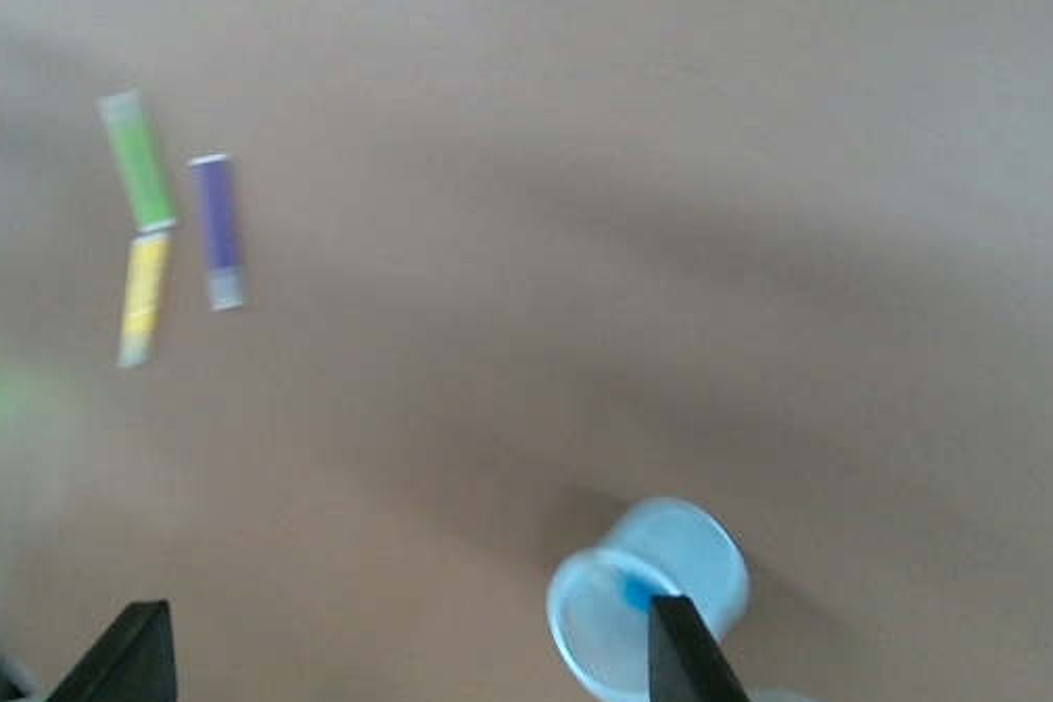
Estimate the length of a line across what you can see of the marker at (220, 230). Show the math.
Actual size ≈ 13.4 cm
Opposite edges: (210, 155), (231, 308)
Size in the image = √((231 − 210)² + (308 − 155)²) = 154 px
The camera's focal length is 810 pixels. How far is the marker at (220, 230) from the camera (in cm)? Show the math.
Distance = focal length × actual size / size in the image = 810 × 13.4 / 154 = 70.5 cm
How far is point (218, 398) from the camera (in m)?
0.734
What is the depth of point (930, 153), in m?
0.424
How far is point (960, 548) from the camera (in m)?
0.441
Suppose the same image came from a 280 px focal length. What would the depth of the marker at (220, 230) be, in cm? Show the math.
Distance = focal length × actual size / size in the image = 280 × 13.4 / 154 = 24.4 cm
